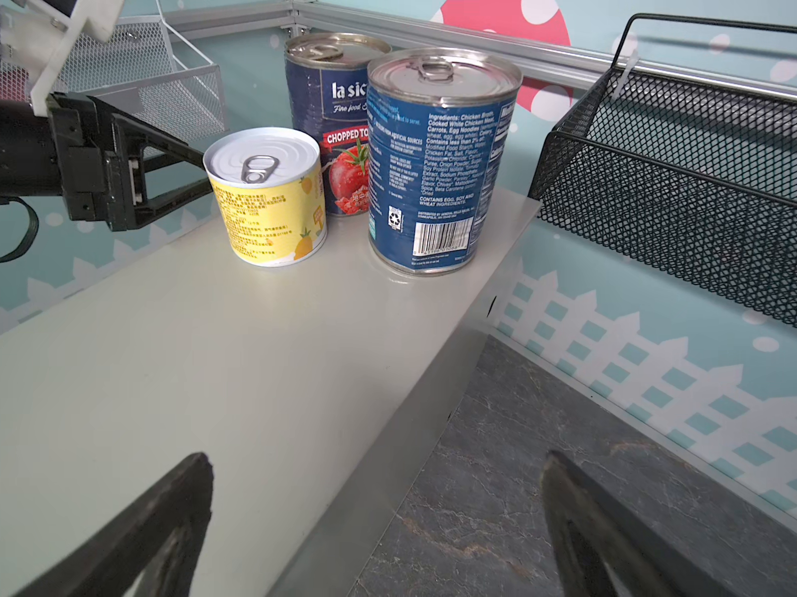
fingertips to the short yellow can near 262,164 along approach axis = 166mm.
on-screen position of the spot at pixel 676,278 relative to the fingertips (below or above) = Above.
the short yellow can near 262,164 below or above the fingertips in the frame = Above.
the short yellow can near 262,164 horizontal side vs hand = Left.
